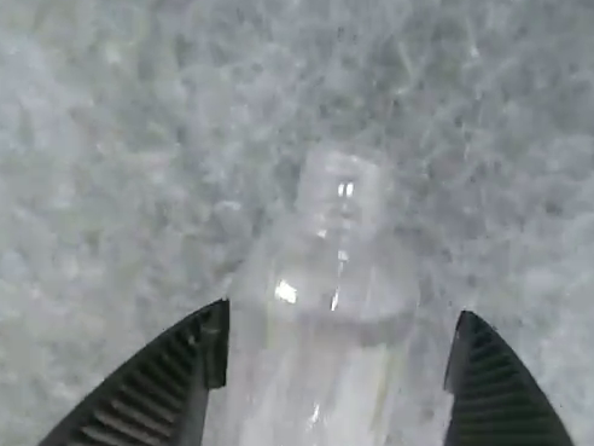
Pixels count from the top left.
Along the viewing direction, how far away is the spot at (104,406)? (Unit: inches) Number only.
3.8

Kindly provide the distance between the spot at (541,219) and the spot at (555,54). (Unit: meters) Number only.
0.041

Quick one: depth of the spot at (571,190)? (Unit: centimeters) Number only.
14.0

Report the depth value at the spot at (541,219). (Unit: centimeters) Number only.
14.3

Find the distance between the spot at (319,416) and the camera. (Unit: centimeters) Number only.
15.9

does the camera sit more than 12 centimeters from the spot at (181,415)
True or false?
false

